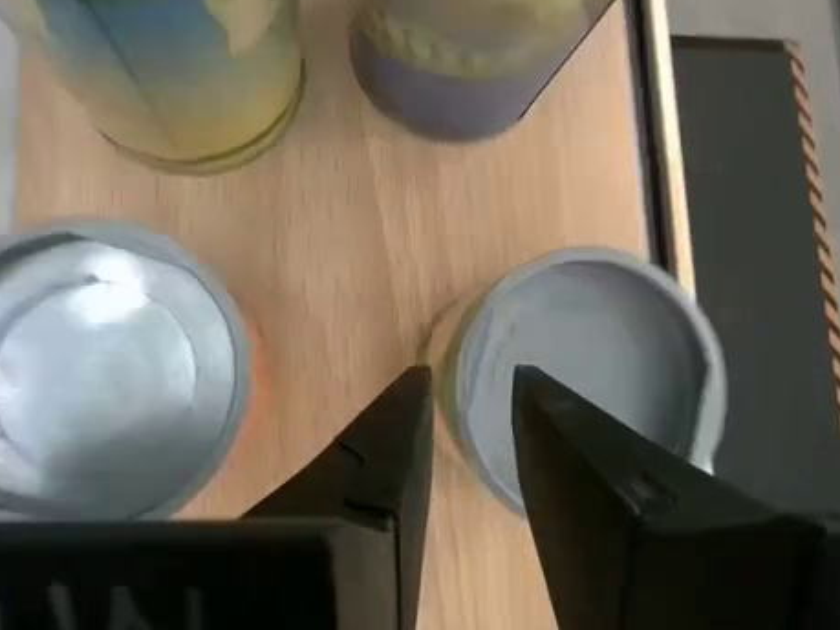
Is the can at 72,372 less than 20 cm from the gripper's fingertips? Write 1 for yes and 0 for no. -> 1
